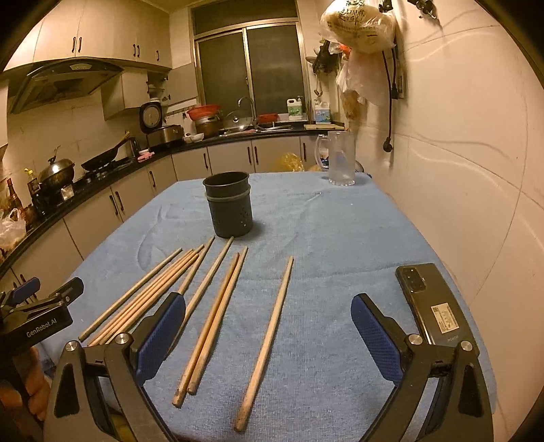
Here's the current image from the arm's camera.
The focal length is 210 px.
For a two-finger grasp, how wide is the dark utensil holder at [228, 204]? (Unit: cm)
approx. 7.1 cm

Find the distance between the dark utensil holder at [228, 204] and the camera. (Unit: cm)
approx. 33.3 cm

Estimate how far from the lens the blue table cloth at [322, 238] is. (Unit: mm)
approx. 343 mm

